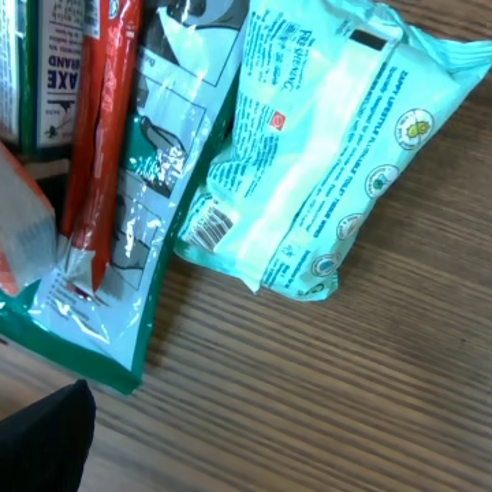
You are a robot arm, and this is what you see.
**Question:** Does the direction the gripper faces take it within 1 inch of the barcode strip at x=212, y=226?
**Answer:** Nope.

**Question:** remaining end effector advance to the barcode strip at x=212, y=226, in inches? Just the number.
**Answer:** 3.5

